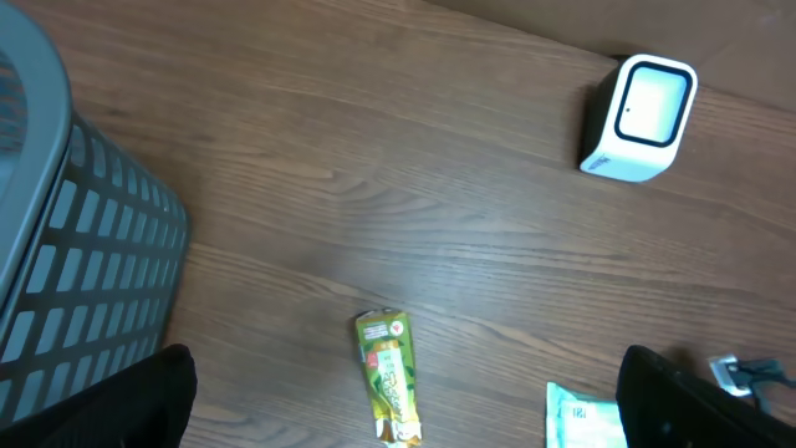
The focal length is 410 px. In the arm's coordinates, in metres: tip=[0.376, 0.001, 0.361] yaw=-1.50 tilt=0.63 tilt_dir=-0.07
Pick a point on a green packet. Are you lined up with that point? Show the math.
Green packet: at (382, 324)
Where the gripper would land if lowered vertically: (363, 310)
Offset right in the image ~ 0.018 m
Offset up in the image ~ -0.012 m
Image right, in the arm's axes = (cos(yaw), sin(yaw)) = (cos(-1.50), sin(-1.50)) = (0.071, -0.997)
Image up, in the arm's axes = (-sin(yaw), cos(yaw)) = (0.997, 0.071)
Move = offset right * image right + offset up * image up = 0.018 * (0.071, -0.997) + (-0.012) * (0.997, 0.071) = (-0.011, -0.019) m
Goal = tip + move = (0.376, 0.001) + (-0.011, -0.019) = (0.365, -0.018) m
Distance to move = sqrt((-0.011)**2 + (-0.019)**2) = 0.022 m
Lined up (within 0.02 m)? 0.022 >= 0.02, so no
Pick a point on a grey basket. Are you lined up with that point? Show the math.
Grey basket: at (95, 230)
Where the gripper would land if lowered vertically: (363, 310)
Offset right in the image ~ -0.176 m
Offset up in the image ~ 0.055 m
Image right, in the arm's axes = (cos(yaw), sin(yaw)) = (cos(-1.50), sin(-1.50)) = (0.071, -0.997)
Image up, in the arm's axes = (-sin(yaw), cos(yaw)) = (0.997, 0.071)
Move = offset right * image right + offset up * image up = -0.176 * (0.071, -0.997) + 0.055 * (0.997, 0.071) = (0.042, 0.179) m
Goal = tip + move = (0.376, 0.001) + (0.042, 0.179) = (0.418, 0.180) m
Distance to move = sqrt(0.042**2 + 0.179**2) = 0.184 m
Lined up (within 0.02 m)? 0.184 >= 0.02, so no
